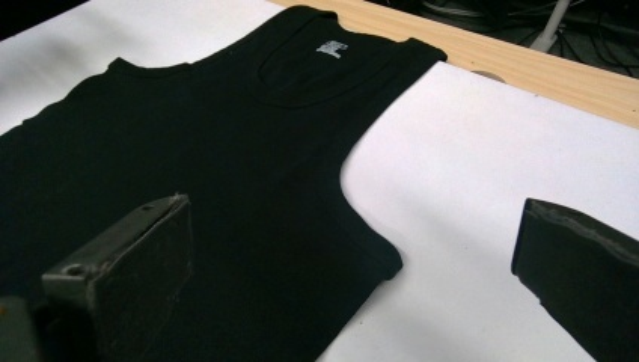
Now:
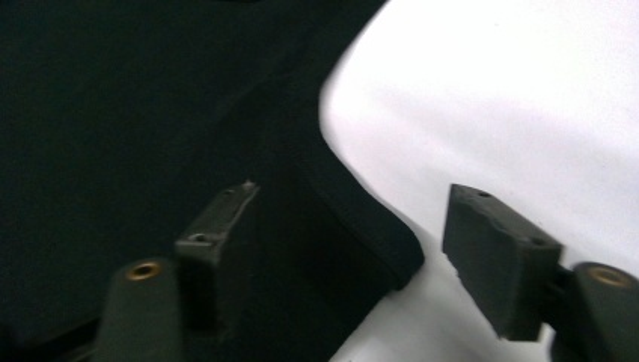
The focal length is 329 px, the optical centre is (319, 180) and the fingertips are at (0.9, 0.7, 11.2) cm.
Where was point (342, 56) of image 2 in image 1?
[353, 147]
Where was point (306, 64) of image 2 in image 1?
[332, 151]
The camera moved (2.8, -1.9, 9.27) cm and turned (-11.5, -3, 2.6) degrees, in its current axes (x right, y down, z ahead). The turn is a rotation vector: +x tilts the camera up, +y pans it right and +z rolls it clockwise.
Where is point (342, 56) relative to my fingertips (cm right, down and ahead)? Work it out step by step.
Match in image 1: (353, 147)
Lens distortion: small
Without the rotation = (353, 147) rotated by (11.5, 3, -2.6) degrees = (369, 75)
Disparity in x = 369 - 342 = 27 px
Pixels from centre = 369 - 319 = 50 px
Depth = (focal length · move right - pixels from centre · move ahead) / disparity = (329 · 2.8 - 50 · 9.27) / 27 = (921.2 - 463.5) / 27 = 457.7 / 27 = 17.0 cm
Right of the camera = (x - centre x) · depth / focal length = (342 - 319) · 17.0 / 329 = 1.2 cm
Down from the camera = (y - centre y) · depth / focal length = (56 - 180) · 17.0 / 329 = -6.4 cm
From the fingertips = (right, down, depth) - fingertips = (1.2, -6.4, 17.0) - (0.9, 0.7, 11.2) = (0.3, -7.1, 5.8) cm
Would closing now pinch that exact spot? no
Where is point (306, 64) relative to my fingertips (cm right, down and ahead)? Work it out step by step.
Match in image 1: (332, 151)
Lens distortion: small
Without the rotation = (332, 151) rotated by (11.5, 3, -2.6) degrees = (347, 81)
Disparity in x = 347 - 306 = 41 px
Pixels from centre = 347 - 319 = 28 px
Depth = (focal length · move right - pixels from centre · move ahead) / disparity = (329 · 2.8 - 28 · 9.27) / 41 = (921.2 - 259.56) / 41 = 661.64 / 41 = 16.1 cm
Right of the camera = (x - centre x) · depth / focal length = (306 - 319) · 16.1 / 329 = -0.6 cm
Down from the camera = (y - centre y) · depth / focal length = (64 - 180) · 16.1 / 329 = -5.7 cm
From the fingertips = (right, down, depth) - fingertips = (-0.6, -5.7, 16.1) - (0.9, 0.7, 11.2) = (-1.5, -6.4, 4.9) cm
Would closing now pinch that exact spot? no
